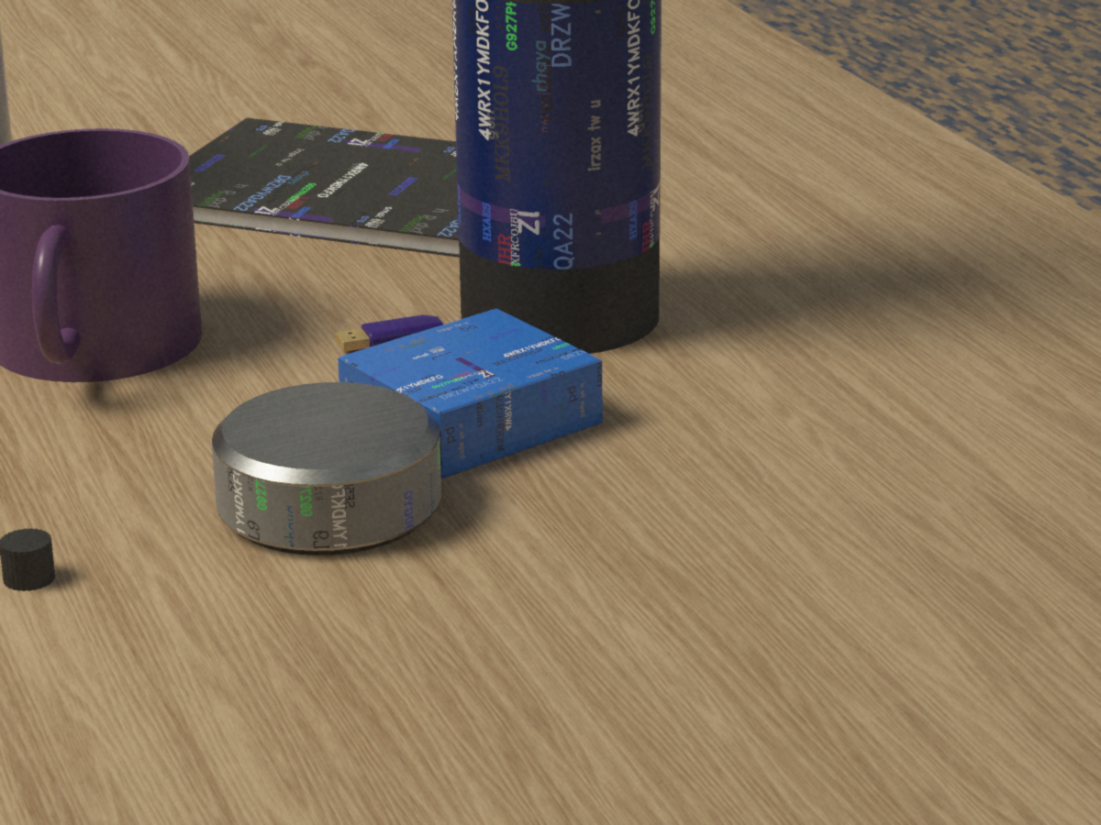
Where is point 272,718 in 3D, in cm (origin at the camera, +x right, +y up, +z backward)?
(-9.1, -10.0, -85.4)

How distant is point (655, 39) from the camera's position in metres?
1.090

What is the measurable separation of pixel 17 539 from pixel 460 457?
17.6 centimetres

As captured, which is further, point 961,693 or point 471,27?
point 471,27

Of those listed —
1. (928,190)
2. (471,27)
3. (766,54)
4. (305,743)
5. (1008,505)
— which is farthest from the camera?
(766,54)

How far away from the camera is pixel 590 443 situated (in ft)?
3.416

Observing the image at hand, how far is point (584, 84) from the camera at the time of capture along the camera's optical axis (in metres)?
1.071

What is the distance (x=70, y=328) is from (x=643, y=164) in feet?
0.819

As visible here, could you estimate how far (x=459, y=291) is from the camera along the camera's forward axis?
1188 millimetres

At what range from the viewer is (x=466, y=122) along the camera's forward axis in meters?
1.100

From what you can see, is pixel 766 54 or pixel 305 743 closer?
pixel 305 743

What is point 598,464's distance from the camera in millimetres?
1024

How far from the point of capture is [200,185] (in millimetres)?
1293

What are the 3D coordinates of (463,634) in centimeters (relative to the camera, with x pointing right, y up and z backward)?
(-3.0, -7.7, -90.3)

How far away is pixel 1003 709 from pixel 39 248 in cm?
43.6

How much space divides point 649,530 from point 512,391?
0.287 feet

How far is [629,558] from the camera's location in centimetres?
95.2
